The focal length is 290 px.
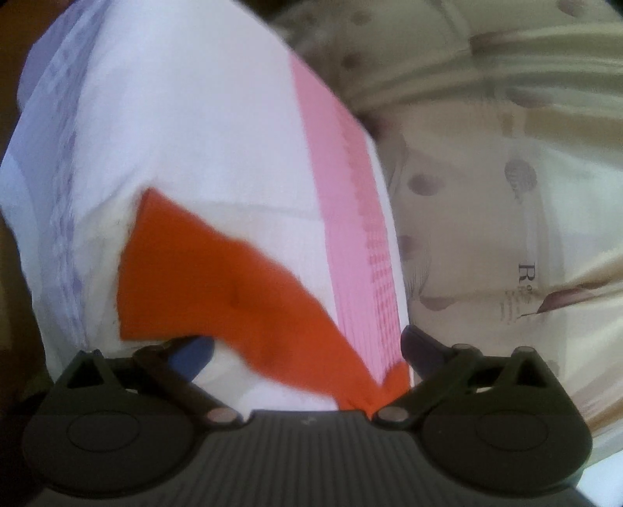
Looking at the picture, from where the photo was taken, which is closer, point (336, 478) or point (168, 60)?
point (336, 478)

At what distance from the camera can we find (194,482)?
3.8 cm

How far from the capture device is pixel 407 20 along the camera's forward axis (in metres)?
0.536

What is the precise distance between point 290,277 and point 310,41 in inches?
30.09

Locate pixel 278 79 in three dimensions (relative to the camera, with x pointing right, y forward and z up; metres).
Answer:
(-0.040, 0.315, 0.231)

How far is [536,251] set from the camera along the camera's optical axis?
19.07 inches

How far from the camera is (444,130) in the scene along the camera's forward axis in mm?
532

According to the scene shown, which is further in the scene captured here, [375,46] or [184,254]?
[375,46]

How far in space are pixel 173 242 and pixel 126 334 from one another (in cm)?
6.3

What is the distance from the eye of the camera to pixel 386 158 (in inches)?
24.69

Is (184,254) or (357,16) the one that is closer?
(184,254)

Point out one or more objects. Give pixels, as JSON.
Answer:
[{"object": "orange-red sleeve", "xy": [241, 289]}]

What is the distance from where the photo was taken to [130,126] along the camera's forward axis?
146 millimetres

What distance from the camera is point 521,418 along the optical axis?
0.048 meters

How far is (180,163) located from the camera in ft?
0.586

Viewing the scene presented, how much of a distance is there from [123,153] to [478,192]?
62.6 cm

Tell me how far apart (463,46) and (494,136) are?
224 mm

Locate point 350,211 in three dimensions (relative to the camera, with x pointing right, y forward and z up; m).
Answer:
(0.060, 0.433, 0.077)
